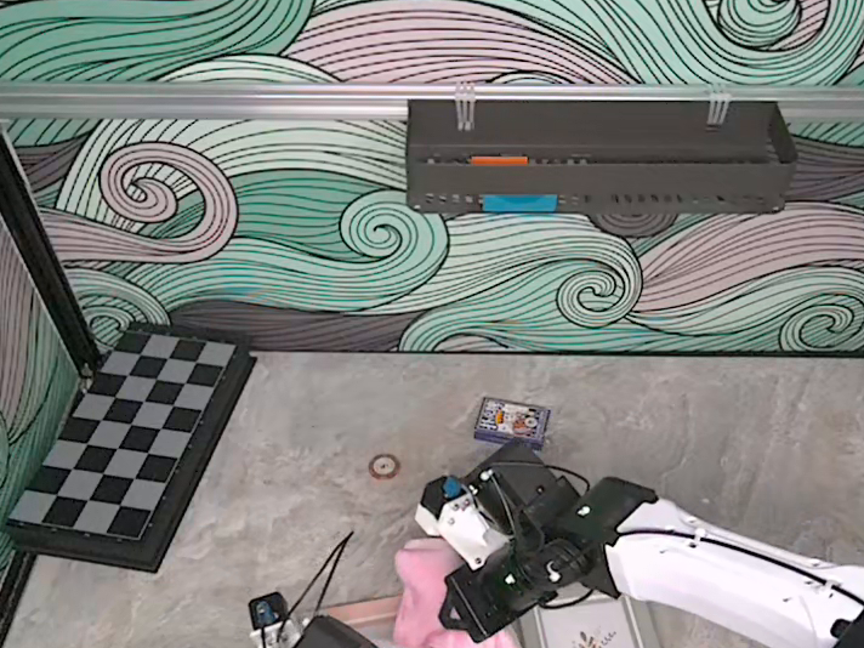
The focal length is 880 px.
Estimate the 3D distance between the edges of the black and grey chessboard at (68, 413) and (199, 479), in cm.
20.5
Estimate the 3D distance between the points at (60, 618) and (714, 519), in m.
0.762
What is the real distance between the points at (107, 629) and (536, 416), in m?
0.568
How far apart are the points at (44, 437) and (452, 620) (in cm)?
64.6
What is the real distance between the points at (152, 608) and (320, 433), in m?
0.305
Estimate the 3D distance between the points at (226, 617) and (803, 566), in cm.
65.7
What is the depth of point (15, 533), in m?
1.024
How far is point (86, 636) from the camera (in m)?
0.963
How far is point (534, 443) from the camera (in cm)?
112.6
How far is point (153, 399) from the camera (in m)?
1.150
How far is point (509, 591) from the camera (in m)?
0.763
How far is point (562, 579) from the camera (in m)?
0.655
